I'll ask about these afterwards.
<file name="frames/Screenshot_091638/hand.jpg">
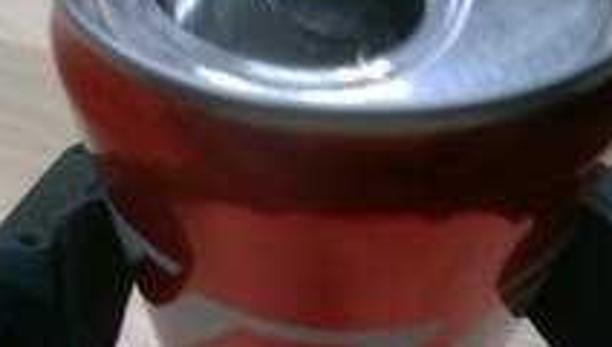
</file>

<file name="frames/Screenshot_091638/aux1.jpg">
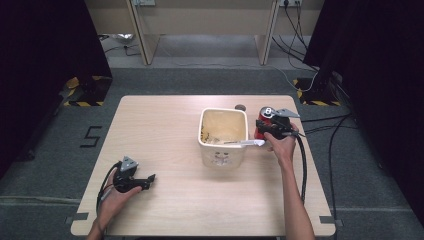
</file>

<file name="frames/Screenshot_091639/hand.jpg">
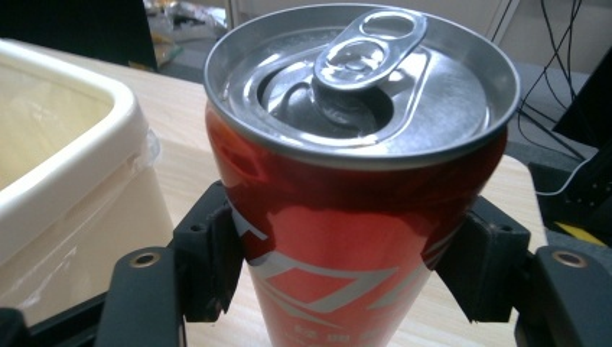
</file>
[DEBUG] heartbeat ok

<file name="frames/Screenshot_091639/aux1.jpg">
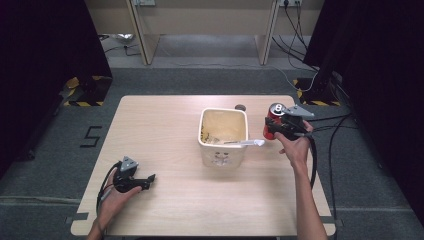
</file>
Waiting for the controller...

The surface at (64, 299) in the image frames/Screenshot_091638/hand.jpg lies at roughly seven centimetres from the camera.
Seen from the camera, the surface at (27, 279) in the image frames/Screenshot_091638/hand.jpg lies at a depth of seven centimetres.
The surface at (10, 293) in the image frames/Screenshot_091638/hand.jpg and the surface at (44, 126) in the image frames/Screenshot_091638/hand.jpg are nineteen centimetres apart.
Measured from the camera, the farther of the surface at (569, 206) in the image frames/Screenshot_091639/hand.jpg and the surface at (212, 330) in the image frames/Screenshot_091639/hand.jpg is the surface at (569, 206) in the image frames/Screenshot_091639/hand.jpg.
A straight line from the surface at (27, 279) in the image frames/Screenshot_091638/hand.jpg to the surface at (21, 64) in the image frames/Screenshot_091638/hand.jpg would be twenty-two centimetres long.
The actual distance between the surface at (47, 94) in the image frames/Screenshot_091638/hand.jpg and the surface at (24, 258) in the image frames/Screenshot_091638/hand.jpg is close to twenty centimetres.
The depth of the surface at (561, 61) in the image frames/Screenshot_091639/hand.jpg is one hundred nineteen centimetres.
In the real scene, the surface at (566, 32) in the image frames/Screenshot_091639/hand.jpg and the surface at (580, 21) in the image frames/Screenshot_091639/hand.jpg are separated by five centimetres, point to point.
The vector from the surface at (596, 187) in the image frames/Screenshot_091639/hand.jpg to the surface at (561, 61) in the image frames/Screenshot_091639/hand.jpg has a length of forty-nine centimetres.
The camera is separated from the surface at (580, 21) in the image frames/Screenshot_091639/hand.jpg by one hundred nine centimetres.
